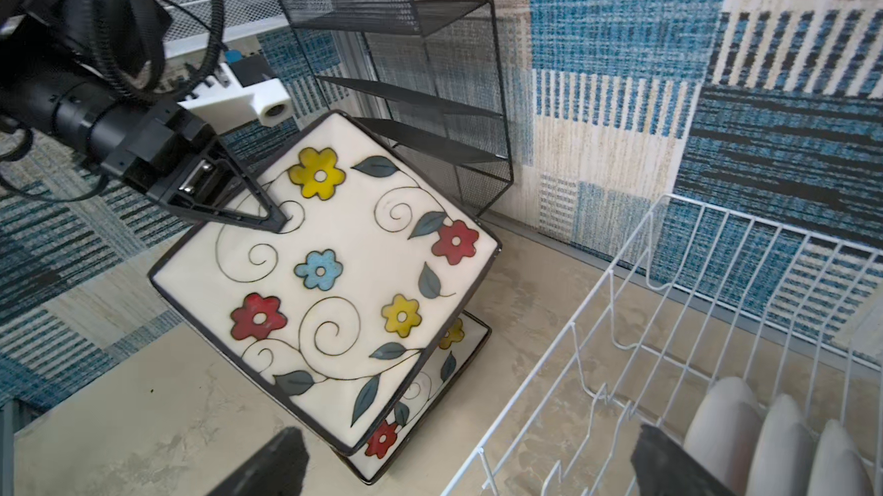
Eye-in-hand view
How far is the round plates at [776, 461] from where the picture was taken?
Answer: 17.7 cm
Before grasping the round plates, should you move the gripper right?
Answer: yes
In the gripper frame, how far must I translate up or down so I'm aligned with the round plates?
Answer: 8.0 cm down
